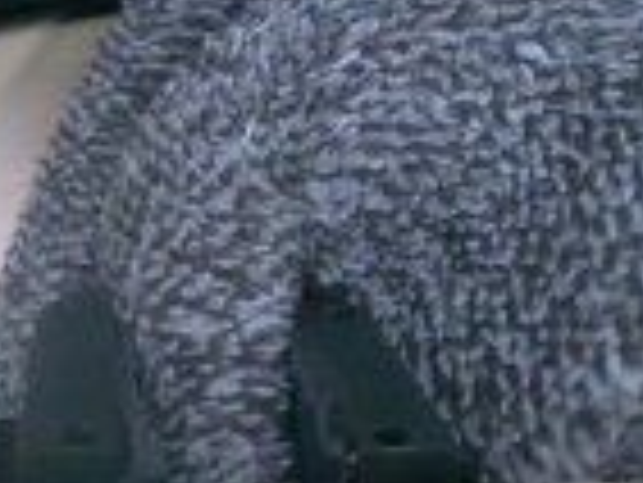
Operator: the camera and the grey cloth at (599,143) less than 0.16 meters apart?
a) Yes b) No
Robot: a
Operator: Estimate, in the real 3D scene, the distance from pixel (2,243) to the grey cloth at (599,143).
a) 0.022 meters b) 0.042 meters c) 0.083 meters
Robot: c
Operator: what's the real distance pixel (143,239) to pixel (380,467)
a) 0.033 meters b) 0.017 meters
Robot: a
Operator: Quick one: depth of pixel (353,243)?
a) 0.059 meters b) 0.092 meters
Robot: b
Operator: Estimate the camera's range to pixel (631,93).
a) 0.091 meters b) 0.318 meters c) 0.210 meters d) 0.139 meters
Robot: a
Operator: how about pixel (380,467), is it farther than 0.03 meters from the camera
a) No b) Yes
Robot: b
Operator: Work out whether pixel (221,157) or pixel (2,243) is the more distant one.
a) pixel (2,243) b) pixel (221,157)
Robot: a
